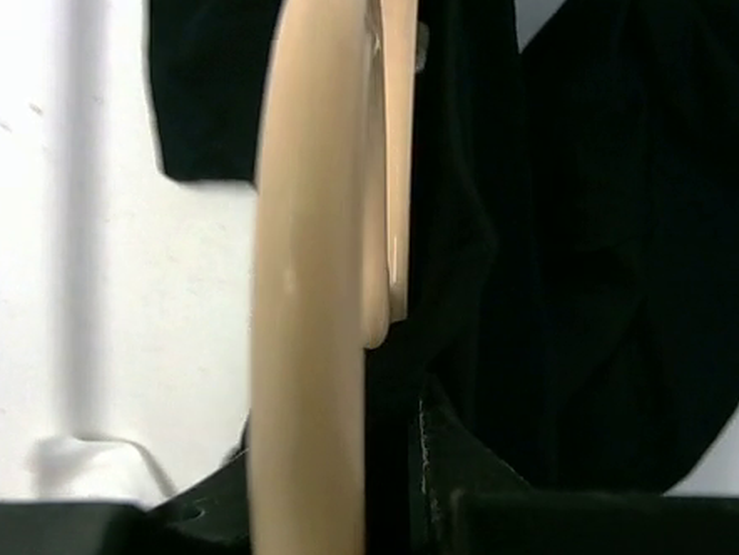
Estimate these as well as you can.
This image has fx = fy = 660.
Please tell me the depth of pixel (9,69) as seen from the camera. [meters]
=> 0.403 meters.
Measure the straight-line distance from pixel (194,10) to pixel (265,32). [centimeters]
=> 4.4 centimeters.
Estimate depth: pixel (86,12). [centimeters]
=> 37.7 centimeters.
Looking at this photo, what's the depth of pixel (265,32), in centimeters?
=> 32.0 centimeters.
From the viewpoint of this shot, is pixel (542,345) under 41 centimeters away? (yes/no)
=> Yes.
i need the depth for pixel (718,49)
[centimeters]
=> 25.3 centimeters.
